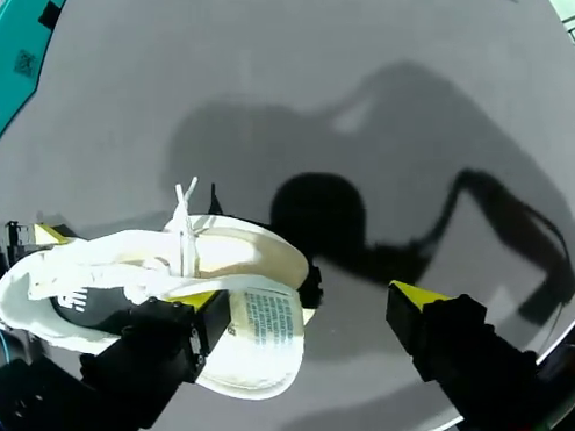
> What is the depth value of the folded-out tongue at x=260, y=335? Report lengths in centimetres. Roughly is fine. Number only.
12
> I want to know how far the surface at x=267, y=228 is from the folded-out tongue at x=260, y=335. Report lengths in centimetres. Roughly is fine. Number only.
8
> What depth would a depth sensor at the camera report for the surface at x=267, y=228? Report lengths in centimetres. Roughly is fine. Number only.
18
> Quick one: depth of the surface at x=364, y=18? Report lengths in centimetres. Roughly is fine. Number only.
16
